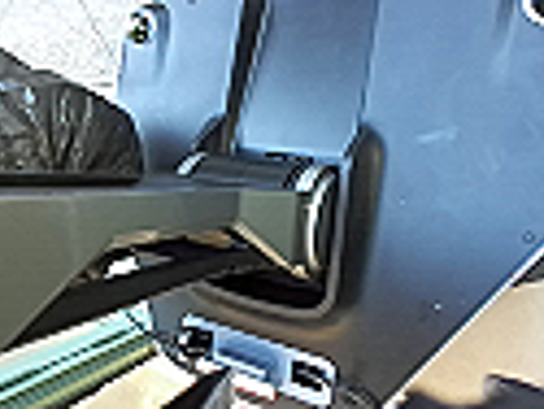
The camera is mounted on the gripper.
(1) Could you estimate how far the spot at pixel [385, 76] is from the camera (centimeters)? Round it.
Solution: 44 centimeters
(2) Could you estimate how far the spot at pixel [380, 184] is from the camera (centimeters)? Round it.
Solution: 43 centimeters
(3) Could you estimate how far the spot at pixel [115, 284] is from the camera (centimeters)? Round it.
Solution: 25 centimeters
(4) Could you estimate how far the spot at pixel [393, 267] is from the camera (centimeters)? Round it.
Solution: 41 centimeters
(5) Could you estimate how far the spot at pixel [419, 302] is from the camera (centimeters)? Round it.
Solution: 40 centimeters
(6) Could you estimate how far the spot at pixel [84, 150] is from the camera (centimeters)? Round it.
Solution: 37 centimeters
